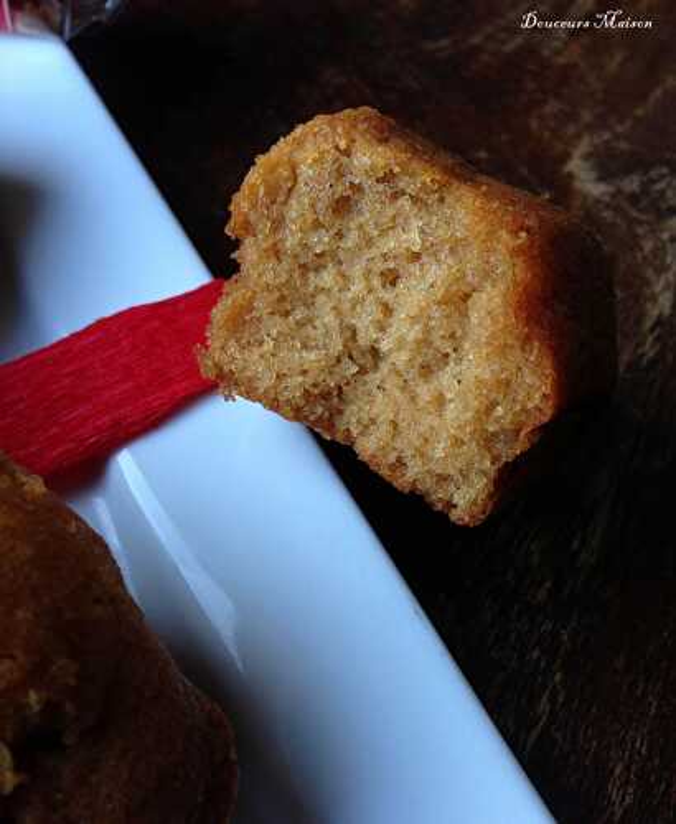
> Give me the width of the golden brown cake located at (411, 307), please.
~2.3 in
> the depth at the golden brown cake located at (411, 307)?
~10.3 in
